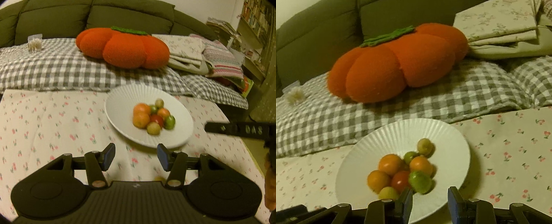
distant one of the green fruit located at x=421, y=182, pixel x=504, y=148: Pixel x=504, y=148.
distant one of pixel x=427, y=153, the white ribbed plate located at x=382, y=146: The white ribbed plate located at x=382, y=146.
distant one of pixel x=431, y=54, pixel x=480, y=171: Pixel x=431, y=54.
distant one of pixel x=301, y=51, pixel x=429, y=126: Pixel x=301, y=51.
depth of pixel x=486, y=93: 378 mm.
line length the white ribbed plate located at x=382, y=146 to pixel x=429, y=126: 92 mm.
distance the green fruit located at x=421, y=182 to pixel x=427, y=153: 68 mm.
